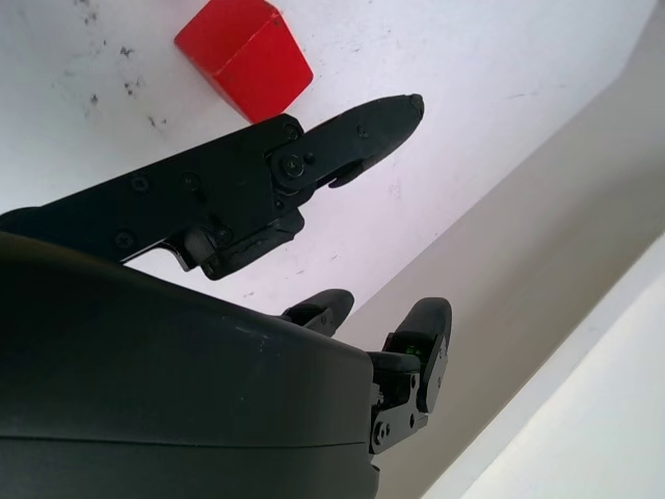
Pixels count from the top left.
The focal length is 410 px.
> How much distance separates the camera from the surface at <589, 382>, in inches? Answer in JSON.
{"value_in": 26.5}
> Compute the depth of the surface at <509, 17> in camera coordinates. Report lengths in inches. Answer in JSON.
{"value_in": 16.1}
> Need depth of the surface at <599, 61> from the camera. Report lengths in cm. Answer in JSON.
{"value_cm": 63.8}
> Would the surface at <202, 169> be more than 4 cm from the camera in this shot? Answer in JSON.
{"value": true}
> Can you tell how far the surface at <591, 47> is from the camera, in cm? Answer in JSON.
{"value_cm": 58.5}
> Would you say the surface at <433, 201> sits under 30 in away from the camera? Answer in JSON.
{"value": true}
